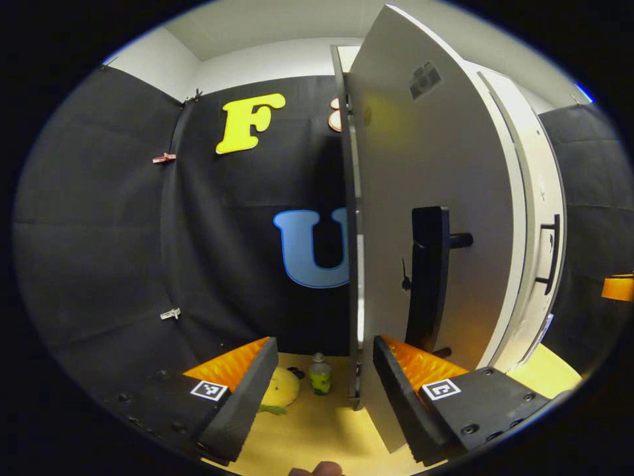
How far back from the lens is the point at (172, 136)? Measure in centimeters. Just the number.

68.7

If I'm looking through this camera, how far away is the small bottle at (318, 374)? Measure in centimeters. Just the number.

51.6

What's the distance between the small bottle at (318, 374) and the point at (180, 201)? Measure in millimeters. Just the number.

876

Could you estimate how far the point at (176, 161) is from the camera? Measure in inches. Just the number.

27.7

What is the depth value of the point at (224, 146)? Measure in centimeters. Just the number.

71.5

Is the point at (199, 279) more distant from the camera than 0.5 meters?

yep

